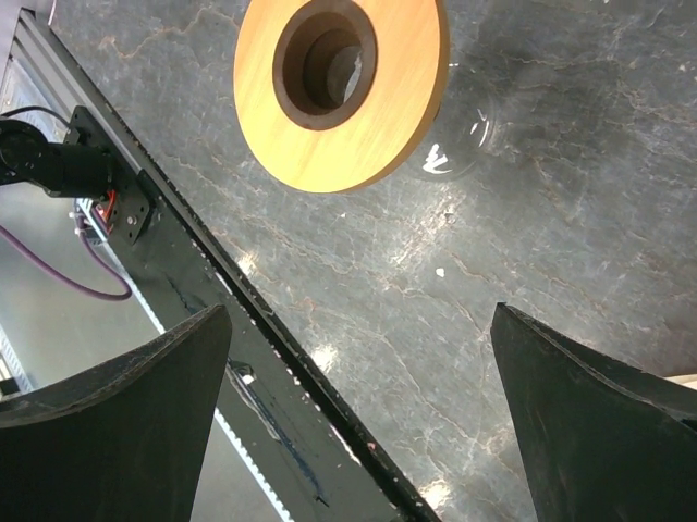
- Depth to the spot at (214, 282), please. (Unit: millimetres)
- Maybe 502 mm.
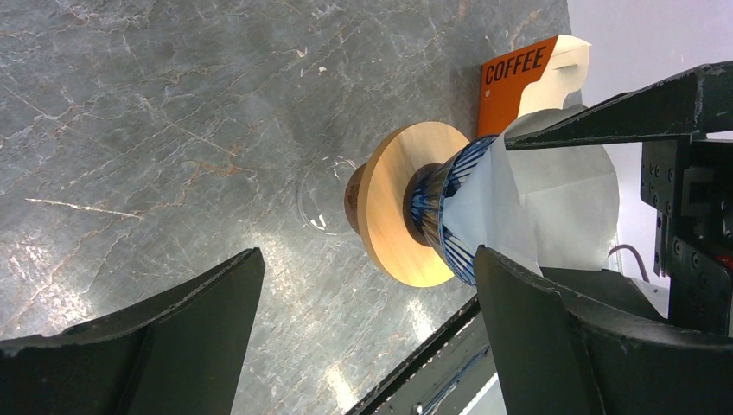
- Depth to the orange box marked COFFEE at (514, 74), please. (Unit: millimetres)
- Maybe 443 mm.
